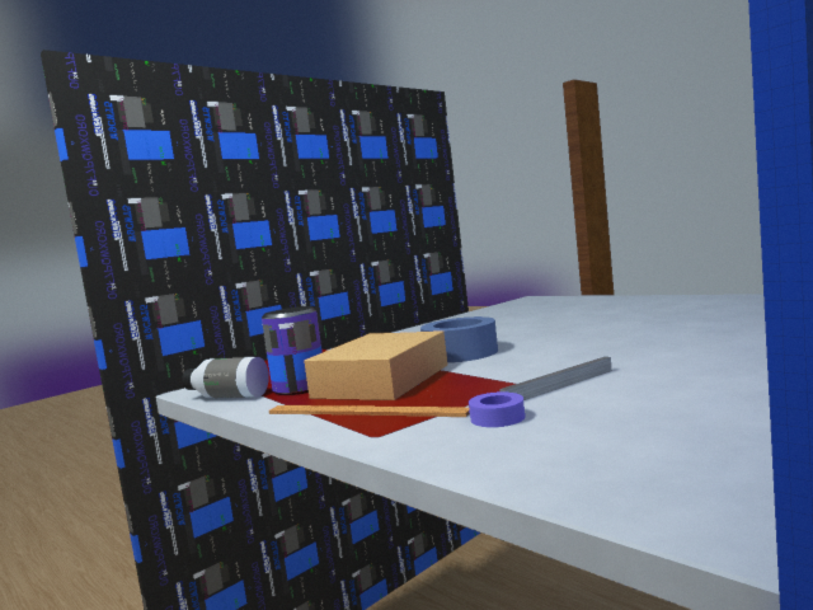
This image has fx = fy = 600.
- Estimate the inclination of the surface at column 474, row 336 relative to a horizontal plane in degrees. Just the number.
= 90
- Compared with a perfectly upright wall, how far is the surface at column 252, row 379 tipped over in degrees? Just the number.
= 0
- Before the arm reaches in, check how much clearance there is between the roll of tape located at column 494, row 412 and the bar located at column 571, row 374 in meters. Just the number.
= 0.011
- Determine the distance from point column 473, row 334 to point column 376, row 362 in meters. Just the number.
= 0.208
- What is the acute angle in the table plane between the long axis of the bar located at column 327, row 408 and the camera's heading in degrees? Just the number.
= 65
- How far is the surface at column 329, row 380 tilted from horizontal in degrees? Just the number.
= 90
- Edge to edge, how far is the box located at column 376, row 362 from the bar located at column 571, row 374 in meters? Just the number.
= 0.134
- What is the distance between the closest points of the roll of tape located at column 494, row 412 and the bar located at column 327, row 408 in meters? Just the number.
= 0.006
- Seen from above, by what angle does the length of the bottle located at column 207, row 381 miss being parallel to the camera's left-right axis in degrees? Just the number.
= 19
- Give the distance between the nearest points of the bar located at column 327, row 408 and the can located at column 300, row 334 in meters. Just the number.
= 0.055
